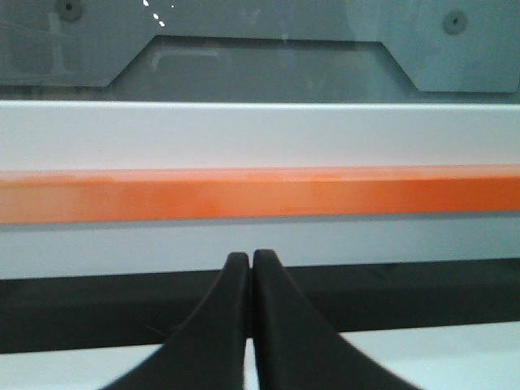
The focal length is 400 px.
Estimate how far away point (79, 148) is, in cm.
22.2
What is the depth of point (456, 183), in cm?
23.1
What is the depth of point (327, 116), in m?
0.23
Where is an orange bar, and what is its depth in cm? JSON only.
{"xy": [181, 194], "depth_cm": 21.4}
